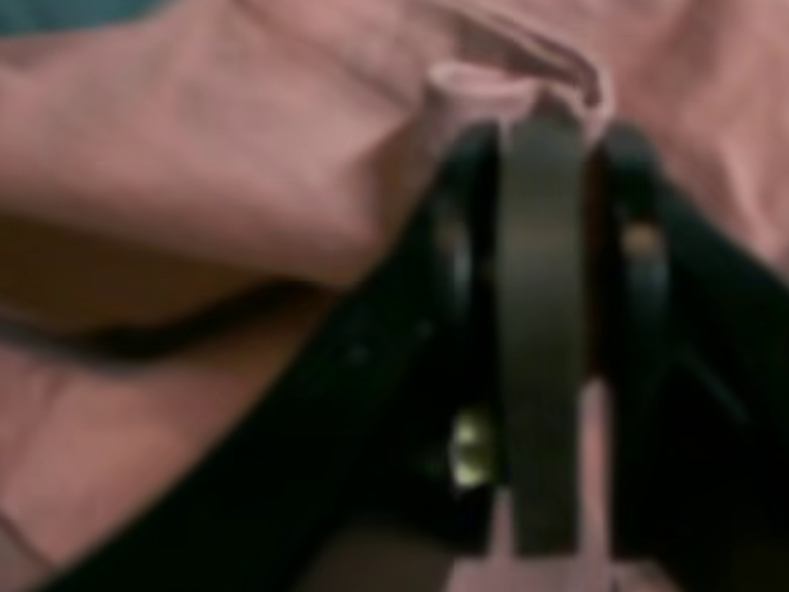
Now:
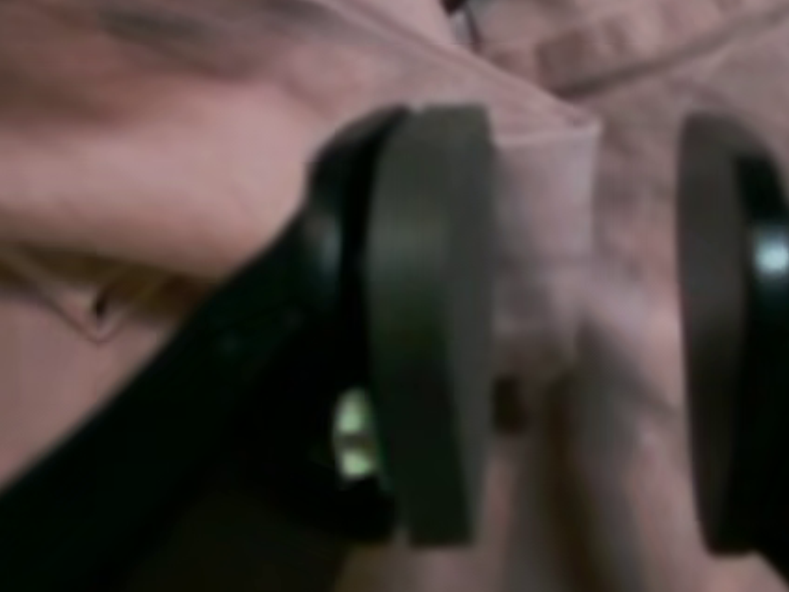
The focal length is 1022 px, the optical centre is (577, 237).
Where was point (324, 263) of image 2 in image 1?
on the gripper
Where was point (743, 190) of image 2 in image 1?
on the gripper
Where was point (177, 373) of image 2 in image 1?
on the gripper
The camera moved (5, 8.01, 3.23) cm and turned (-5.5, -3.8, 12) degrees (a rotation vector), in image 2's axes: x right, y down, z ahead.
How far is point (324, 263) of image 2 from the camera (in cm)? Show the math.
In image 1: it moves with the camera, so can't triangulate
Depth by eye ~ 8.5 cm
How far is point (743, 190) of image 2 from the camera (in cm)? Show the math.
In image 1: it moves with the camera, so can't triangulate
Depth by eye ~ 8.6 cm
